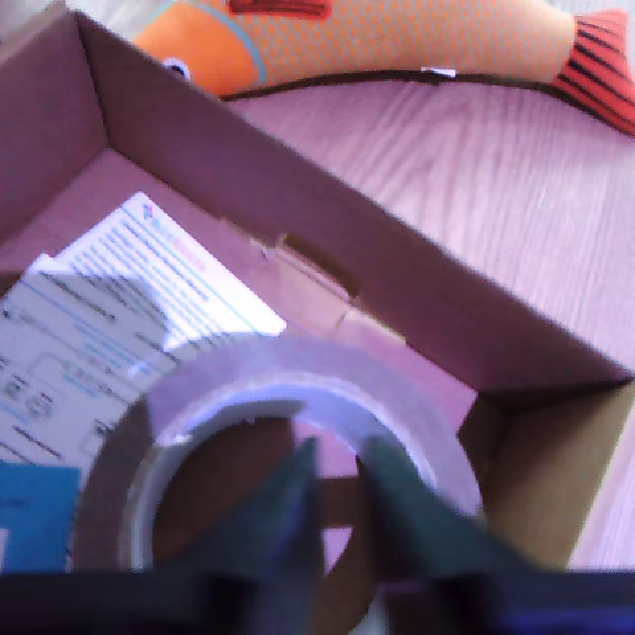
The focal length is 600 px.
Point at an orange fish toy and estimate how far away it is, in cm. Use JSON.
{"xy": [230, 46], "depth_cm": 22.6}
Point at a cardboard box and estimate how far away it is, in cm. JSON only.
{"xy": [64, 122], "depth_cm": 20.6}
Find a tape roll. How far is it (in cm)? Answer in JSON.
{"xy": [319, 382], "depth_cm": 16.2}
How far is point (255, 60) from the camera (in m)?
0.234
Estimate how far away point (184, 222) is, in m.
0.227
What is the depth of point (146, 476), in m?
0.144
